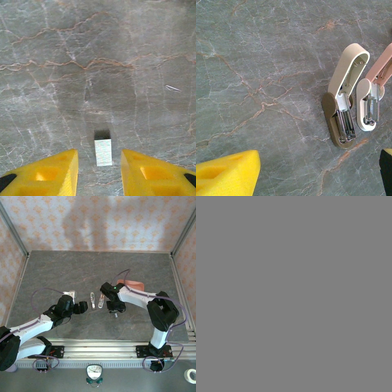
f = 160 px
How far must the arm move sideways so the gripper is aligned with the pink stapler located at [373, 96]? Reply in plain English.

The off-center distance of the pink stapler located at [373, 96] from the gripper centerline is 7 centimeters to the right.

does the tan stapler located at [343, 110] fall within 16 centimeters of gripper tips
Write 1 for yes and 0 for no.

1

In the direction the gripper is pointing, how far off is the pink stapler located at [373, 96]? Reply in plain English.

In the pointing direction, the distance still to close between the jaws and the pink stapler located at [373, 96] is 12 centimeters.

